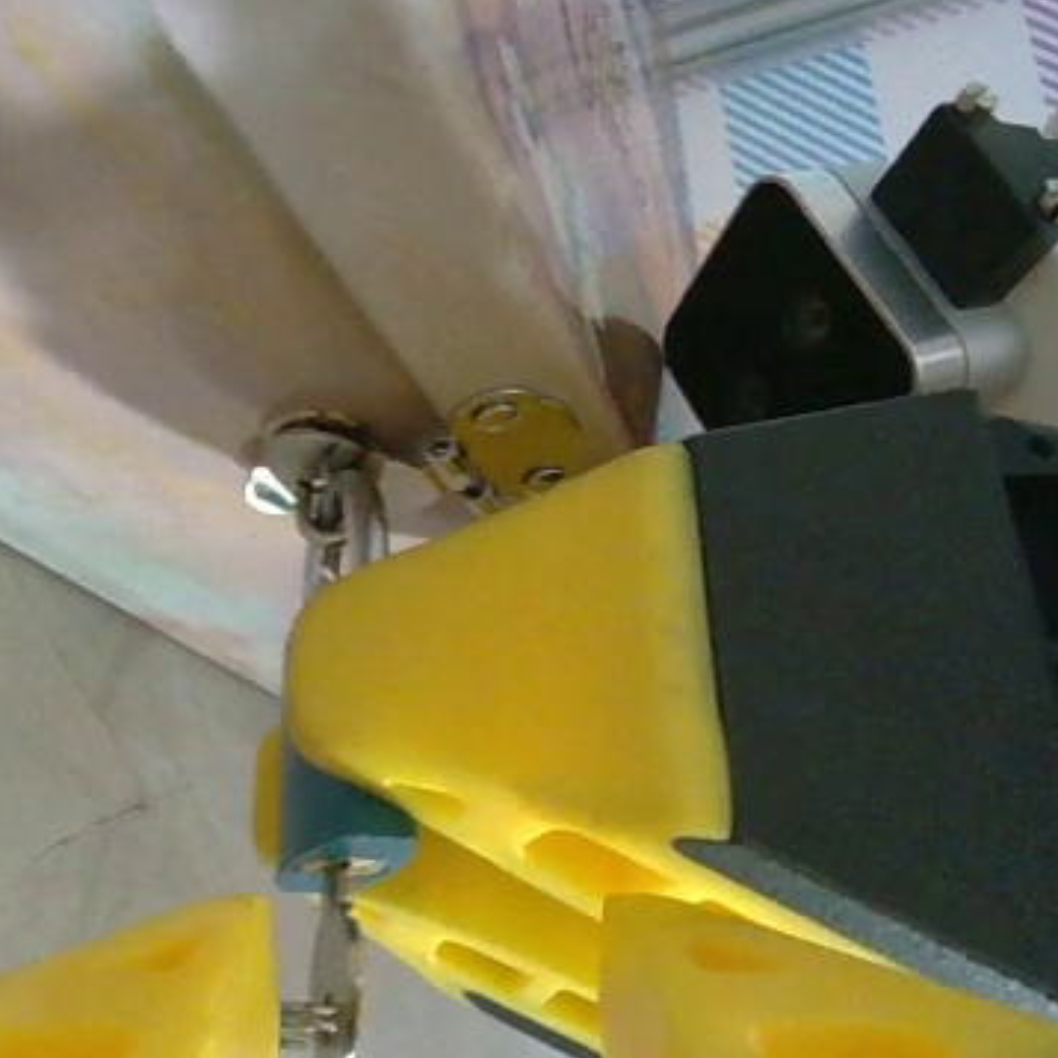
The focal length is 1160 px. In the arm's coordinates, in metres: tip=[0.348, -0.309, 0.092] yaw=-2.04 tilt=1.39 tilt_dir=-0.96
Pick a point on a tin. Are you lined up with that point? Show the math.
Tin: pixel (93, 187)
Where the gripper would land if lowered vertically: (439, 957)
Gap right in the image ≈ -0.041 m
Gap up in the image ≈ 0.052 m
Image right, in the arm's axes = (cos(yaw), sin(yaw)) = (cos(-2.04), sin(-2.04)) = (-0.452, -0.892)
Image up, in the arm's axes = (-sin(yaw), cos(yaw)) = (0.892, -0.452)
Move = gap right * image right + gap up * image up = -0.041 * (-0.452, -0.892) + 0.052 * (0.892, -0.452) = (0.065, 0.013) m
New position = tip + move = (0.348, -0.309) + (0.065, 0.013) = (0.413, -0.296) m
Distance to move = sqrt(0.065^2 + 0.013^2) = 0.066 m
Lined up (within 0.02 m)? 0.066 >= 0.02, so no
